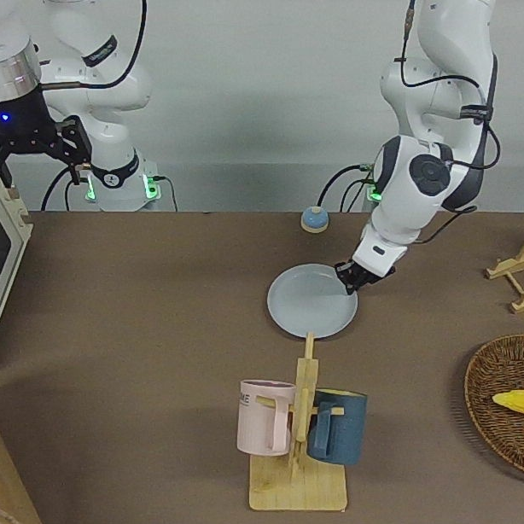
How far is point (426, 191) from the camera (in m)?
0.792
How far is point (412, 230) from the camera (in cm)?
86.5
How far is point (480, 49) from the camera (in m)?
0.826
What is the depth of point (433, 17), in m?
0.820
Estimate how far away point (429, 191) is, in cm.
79.2
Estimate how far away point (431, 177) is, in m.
0.792
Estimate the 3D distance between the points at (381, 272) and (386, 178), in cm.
15.6
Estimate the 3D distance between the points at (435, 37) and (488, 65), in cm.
9.8
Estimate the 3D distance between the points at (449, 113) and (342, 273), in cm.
49.0
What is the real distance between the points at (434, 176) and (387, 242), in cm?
14.1
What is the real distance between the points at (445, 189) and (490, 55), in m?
0.243
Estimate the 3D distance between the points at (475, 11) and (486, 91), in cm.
12.0
